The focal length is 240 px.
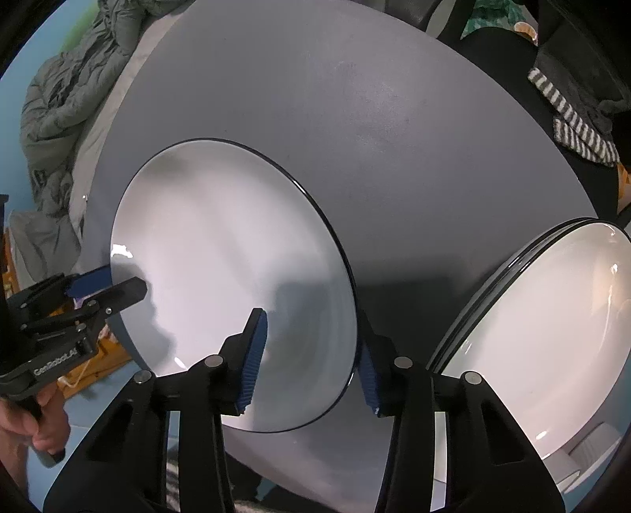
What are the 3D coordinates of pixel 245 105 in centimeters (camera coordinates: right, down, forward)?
(-3.5, -8.6, 11.5)

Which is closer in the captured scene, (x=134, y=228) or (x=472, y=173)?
(x=472, y=173)

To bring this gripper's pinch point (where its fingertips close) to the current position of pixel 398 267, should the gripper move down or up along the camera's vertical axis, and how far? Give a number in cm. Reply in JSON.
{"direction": "up", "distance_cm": 3.1}

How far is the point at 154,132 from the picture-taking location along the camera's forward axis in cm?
13.8

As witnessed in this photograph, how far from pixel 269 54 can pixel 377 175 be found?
3.83 inches

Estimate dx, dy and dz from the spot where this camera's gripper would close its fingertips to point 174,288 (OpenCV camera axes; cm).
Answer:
(-9.0, -1.5, 1.4)

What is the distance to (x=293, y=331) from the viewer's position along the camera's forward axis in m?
0.119

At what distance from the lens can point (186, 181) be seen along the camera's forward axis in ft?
0.362

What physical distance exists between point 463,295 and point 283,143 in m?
0.120

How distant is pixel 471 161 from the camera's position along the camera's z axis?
0.089 meters

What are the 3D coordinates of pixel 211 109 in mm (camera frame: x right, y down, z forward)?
(-59, -90, 122)

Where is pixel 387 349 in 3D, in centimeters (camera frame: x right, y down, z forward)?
(3.1, 3.6, 8.5)

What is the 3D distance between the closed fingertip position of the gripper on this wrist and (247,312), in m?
0.034

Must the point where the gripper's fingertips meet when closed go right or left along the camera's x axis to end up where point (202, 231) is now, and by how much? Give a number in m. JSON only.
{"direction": "left", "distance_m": 0.059}

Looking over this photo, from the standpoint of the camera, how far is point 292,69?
0.340ft

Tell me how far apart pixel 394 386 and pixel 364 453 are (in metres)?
0.131

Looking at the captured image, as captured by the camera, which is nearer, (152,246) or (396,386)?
(396,386)

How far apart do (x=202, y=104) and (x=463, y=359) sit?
0.684 feet

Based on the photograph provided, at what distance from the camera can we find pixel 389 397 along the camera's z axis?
0.215 ft

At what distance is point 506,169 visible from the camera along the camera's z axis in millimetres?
83

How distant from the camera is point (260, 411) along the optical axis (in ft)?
0.392

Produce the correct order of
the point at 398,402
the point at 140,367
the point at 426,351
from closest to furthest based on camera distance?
the point at 398,402 → the point at 426,351 → the point at 140,367

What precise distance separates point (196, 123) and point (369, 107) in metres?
0.105

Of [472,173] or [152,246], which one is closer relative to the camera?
[472,173]

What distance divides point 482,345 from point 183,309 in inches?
7.05

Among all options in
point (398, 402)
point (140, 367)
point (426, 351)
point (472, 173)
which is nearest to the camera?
point (398, 402)

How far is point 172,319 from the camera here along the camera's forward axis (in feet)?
0.486
